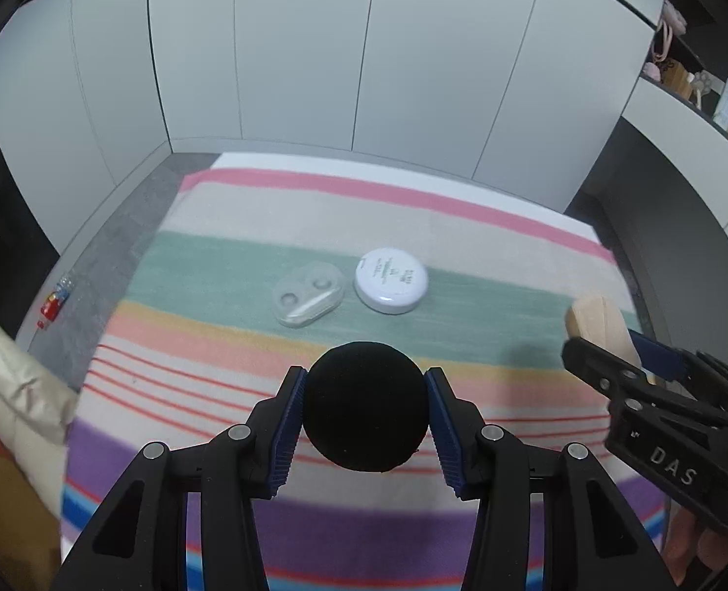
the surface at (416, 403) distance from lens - 10.0 cm
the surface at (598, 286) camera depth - 27.9 cm
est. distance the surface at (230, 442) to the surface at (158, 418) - 14.1 cm
